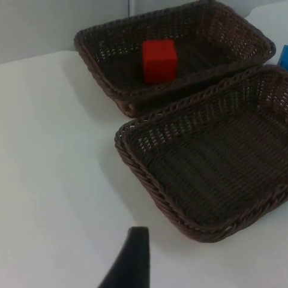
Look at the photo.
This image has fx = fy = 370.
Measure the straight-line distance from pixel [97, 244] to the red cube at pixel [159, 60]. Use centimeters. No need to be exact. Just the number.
29
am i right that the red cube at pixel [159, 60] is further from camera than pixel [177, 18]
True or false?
false
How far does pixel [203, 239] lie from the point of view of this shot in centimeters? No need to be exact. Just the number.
38
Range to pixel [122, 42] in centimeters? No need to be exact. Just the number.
64
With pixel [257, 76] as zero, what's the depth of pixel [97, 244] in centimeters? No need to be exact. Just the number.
-12
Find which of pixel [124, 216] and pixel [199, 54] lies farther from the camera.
pixel [199, 54]
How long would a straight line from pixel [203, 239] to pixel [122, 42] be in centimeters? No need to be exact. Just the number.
39
